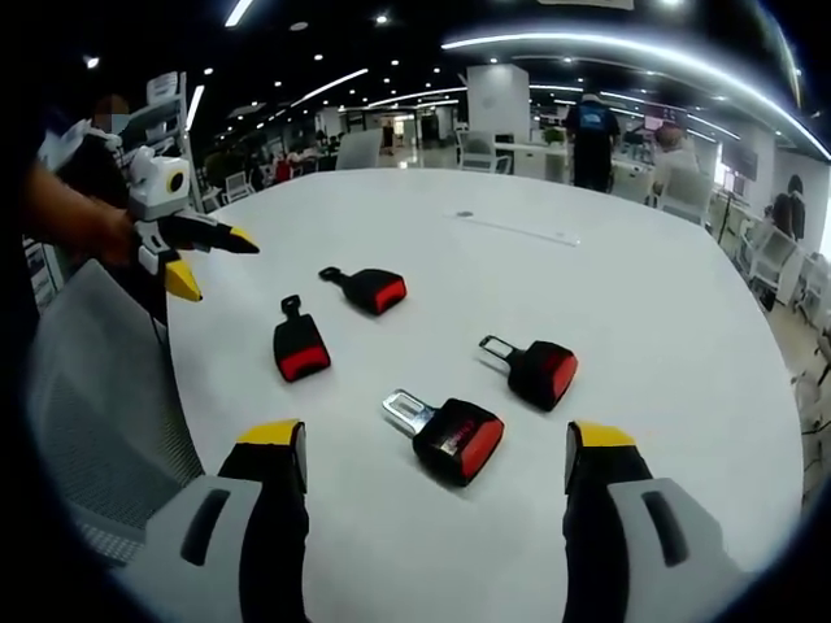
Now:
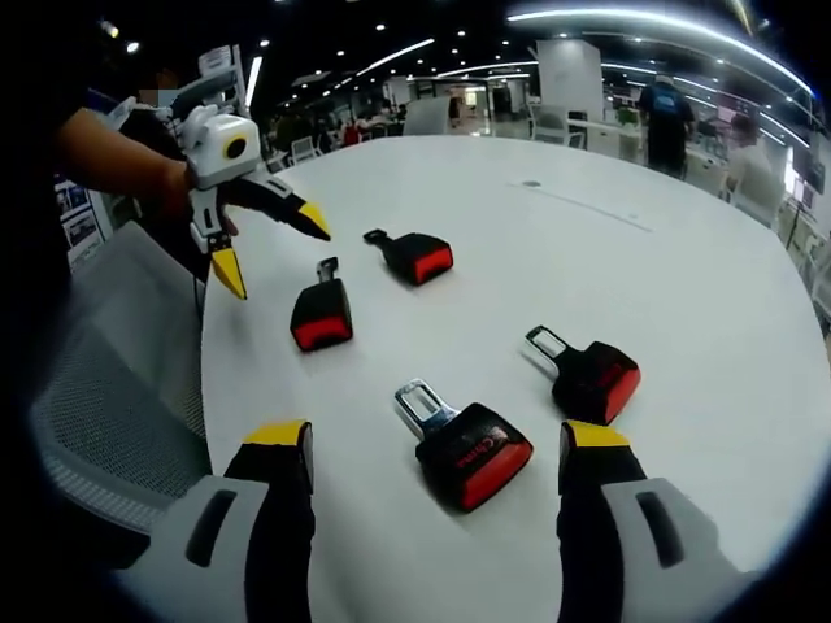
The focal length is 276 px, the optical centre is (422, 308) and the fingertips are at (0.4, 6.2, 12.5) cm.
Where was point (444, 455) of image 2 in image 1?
[435, 443]
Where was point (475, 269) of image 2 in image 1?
[427, 296]
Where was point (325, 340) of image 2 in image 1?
[306, 369]
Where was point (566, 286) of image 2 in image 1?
[505, 301]
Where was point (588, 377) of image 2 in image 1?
[534, 366]
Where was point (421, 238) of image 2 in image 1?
[375, 273]
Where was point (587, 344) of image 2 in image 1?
[529, 344]
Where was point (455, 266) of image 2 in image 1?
[408, 295]
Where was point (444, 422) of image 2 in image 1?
[429, 417]
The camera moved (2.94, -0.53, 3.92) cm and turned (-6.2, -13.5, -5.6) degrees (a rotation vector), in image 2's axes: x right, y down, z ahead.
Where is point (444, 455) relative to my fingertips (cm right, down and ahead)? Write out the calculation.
In image 1: (435, 443)
Lens distortion: small
Without the rotation = (435, 443) rotated by (6.2, 13.5, 5.6) degrees = (488, 415)
Disparity in x = 488 − 444 = 44 px
Pixels from centre = 488 − 422 = 66 px
Depth = (focal length × move right − pixels from centre × move ahead) / disparity = (276 × 2.94 − 66 × 3.92) / 44 = (811.44 − 258.72) / 44 = 552.72 / 44 = 12.6 cm
Right of the camera ≈ 1.1 cm
Down from the camera ≈ 7.5 cm
From the fingertips = (right, down, depth) − fingertips = (1.1, 7.5, 12.6) − (0.4, 6.2, 12.5) = (0.7, 1.3, 0.1) cm
Is that point where the fingertips would close? maybe
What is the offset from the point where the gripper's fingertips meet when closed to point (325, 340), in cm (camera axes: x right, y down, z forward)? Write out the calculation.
In image 1: (306, 369)
Lens distortion: too large to triangulate
Depth ≈ 22.3 cm
Right of the camera ≈ -8.3 cm
Down from the camera ≈ 2.7 cm
From the fingertips = (right, down, depth) − fingertips = (-8.3, 2.7, 22.3) − (0.4, 6.2, 12.5) = (-8.7, -3.5, 9.8) cm
Is that point where the fingertips would close? no
